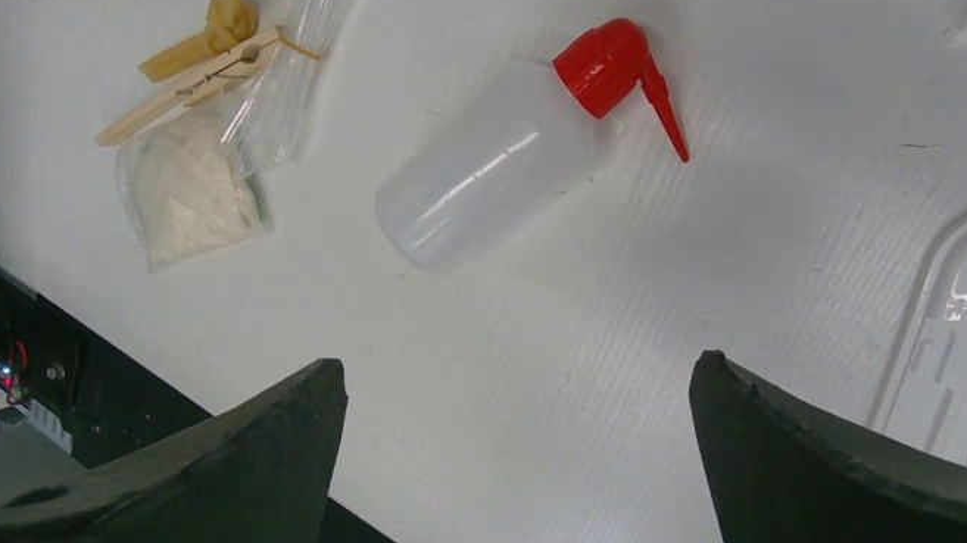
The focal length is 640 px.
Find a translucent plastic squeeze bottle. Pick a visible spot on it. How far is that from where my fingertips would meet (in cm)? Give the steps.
Where the fingertips would meet: at (518, 367), depth ≈ 14.9 cm
Translucent plastic squeeze bottle: at (493, 167), depth ≈ 28.8 cm
Ahead = object depth - fingertip depth = 28.8 - 14.9 = 13.9 cm
Right of the fingertips ≈ -1.2 cm
Down from the fingertips ≈ -7.4 cm
Distance = sqrt(ahead^2 + right^2 + down^2) = sqrt(13.9^2 + (-1.2)^2 + (-7.4)^2) = 15.8 cm
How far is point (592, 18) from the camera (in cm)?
31.0
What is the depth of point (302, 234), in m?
0.401
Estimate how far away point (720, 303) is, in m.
0.314
